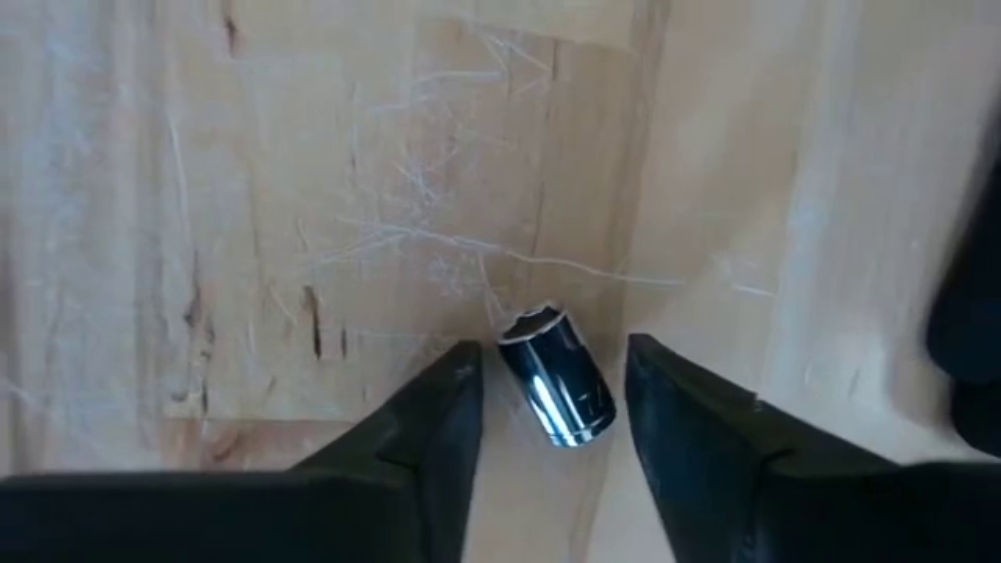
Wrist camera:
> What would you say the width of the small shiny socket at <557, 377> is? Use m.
0.015 m.
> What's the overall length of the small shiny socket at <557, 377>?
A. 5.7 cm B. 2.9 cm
B. 2.9 cm
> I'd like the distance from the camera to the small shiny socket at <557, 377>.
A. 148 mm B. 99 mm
B. 99 mm
